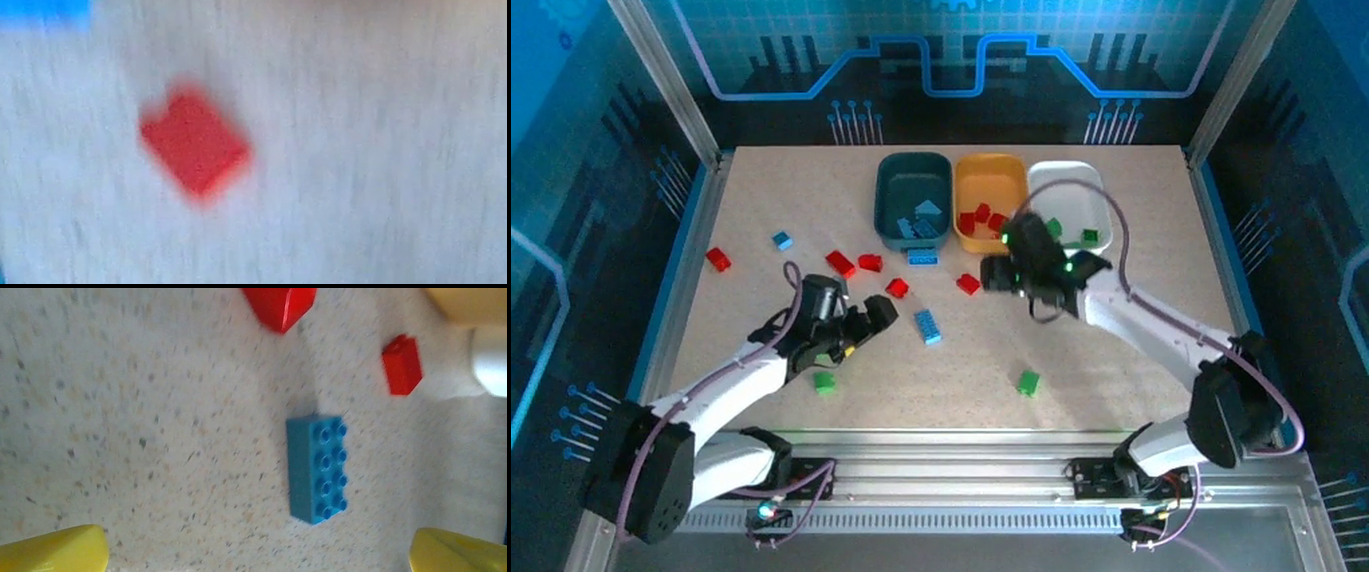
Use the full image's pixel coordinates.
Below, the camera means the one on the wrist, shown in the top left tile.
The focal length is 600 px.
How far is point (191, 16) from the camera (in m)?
0.268
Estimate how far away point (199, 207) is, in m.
0.251
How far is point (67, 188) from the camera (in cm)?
26.3
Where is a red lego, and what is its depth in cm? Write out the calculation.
Position in the image: (196, 142)
Edge pixels: (160, 104), (232, 182)
Apparent size = sqrt((232 - 160)^2 + (182 - 104)^2) = 106 px
Physical size: about 4.3 cm
Depth = focal length * physical size / apparent size = 600 * 4.3 / 106 = 24.3 cm
